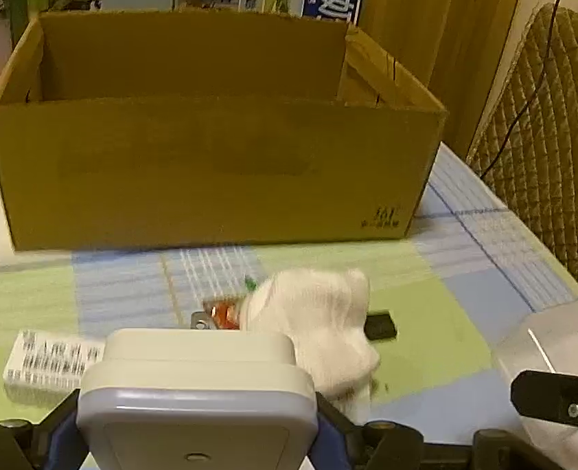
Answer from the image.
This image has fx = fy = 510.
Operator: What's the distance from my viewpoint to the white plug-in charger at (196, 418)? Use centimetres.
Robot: Its depth is about 11.0 cm.
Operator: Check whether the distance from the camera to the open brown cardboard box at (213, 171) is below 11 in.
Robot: No
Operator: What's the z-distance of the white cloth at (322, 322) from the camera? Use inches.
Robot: Depth: 11.6 in.
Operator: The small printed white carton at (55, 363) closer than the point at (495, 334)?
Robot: Yes
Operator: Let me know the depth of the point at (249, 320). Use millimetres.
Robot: Estimated at 294 mm.
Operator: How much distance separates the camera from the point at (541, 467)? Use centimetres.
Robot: Its depth is about 8.0 cm.
